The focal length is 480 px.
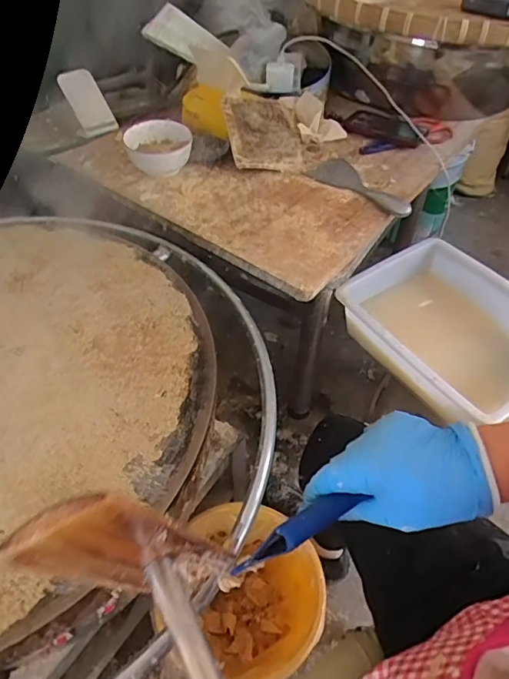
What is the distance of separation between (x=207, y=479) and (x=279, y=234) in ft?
1.305

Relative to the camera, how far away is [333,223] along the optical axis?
0.793m

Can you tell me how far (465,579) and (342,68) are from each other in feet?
3.549

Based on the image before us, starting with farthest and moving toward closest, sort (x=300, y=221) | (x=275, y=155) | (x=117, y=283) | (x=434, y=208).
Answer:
(x=434, y=208), (x=275, y=155), (x=300, y=221), (x=117, y=283)

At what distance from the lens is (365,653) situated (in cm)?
50.2

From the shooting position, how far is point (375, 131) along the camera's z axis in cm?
99.9

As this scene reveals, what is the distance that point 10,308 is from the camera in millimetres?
637

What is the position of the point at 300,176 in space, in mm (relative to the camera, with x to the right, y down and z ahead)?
(85, -302, 898)

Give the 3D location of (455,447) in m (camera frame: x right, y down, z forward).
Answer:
(0.137, 0.074, 0.329)

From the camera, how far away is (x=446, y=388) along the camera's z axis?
74.3cm

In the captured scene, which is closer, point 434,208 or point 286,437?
point 286,437

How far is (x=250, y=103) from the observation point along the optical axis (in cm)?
94.2

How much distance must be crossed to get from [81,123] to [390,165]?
61.9 centimetres

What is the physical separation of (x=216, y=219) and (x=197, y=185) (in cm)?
11.0

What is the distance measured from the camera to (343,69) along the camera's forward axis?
1.123 meters

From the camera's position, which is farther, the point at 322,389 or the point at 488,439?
the point at 322,389

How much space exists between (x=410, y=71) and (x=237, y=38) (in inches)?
15.43

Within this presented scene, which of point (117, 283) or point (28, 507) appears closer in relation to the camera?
point (28, 507)

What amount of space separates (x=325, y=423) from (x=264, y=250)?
276 millimetres

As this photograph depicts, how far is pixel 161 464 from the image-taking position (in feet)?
1.620

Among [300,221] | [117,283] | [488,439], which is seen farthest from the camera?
[300,221]

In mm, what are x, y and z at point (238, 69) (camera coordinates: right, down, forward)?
(-30, -519, 929)

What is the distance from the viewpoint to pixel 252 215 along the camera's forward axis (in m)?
0.810
